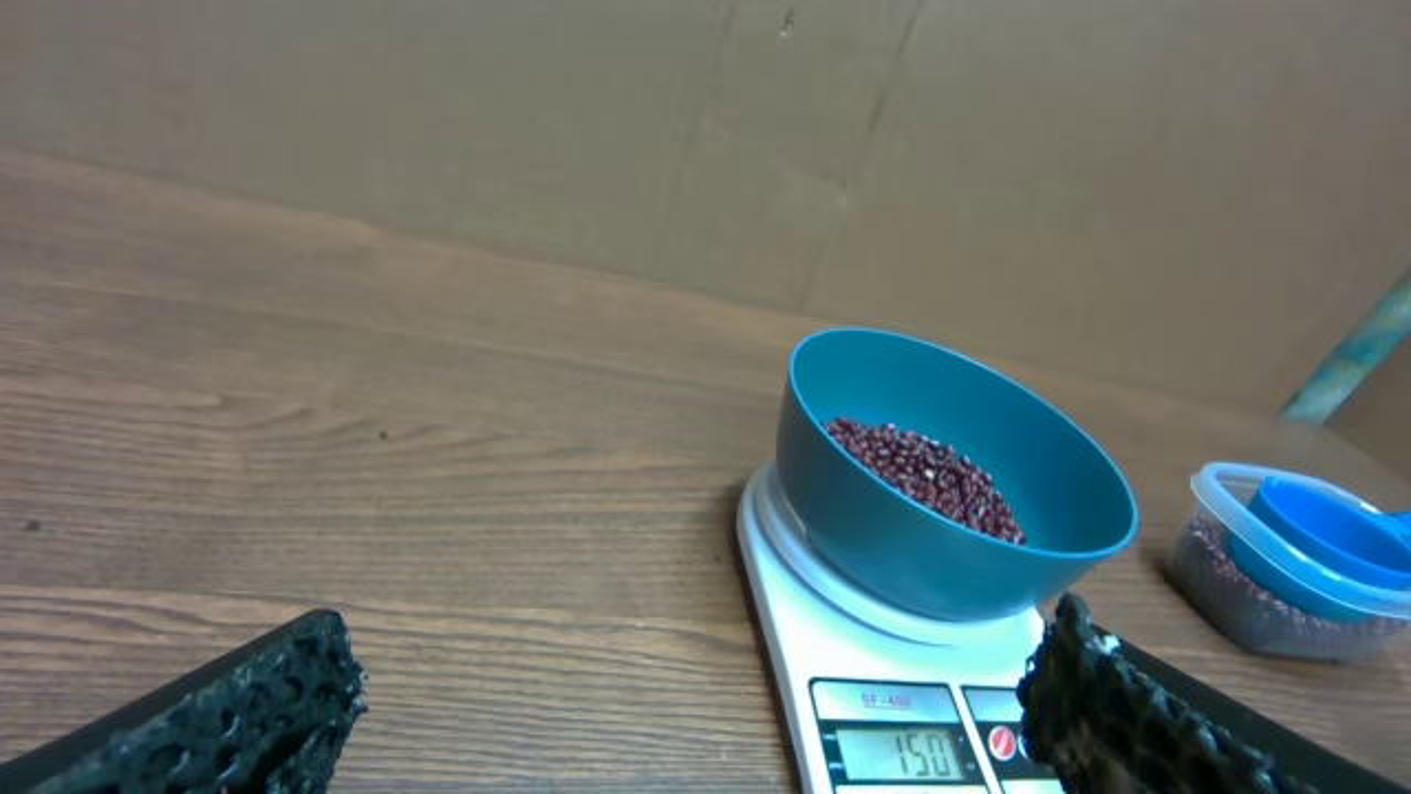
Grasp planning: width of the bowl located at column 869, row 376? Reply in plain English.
That'd be about 5.5in.
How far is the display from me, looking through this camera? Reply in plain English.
That's 10.8in.
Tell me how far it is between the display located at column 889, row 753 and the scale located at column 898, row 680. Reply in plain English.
Roughly 1.3in.
